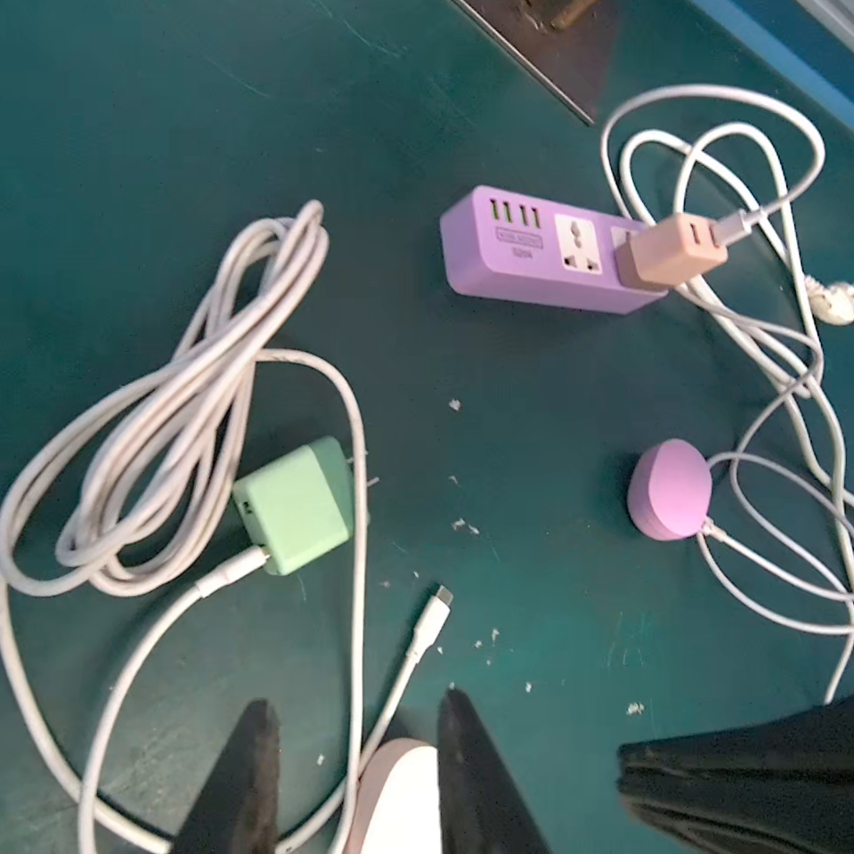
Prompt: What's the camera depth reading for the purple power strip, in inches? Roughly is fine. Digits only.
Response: 13

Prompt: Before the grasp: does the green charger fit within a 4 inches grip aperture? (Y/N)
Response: Y

